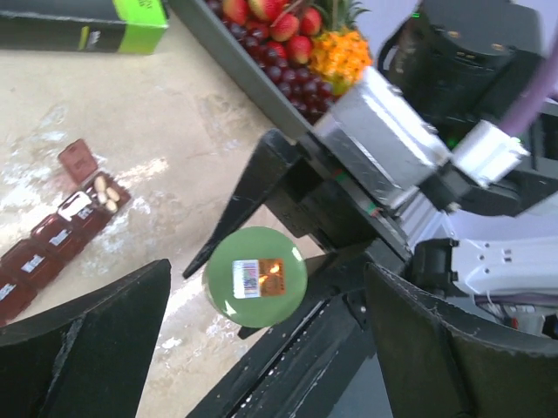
The green pill bottle, when compared with the black-and-lime box near <125, 26> in the photo, sits on the right.
If the robot picked up the green pill bottle, it would carry it to the white pill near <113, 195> by moving it to the left in the frame.
In image terms, the vertical direction the white pill must move to reach the green pill bottle is down.
Pushing the white pill to the green pill bottle moves it, in depth from the camera, closer
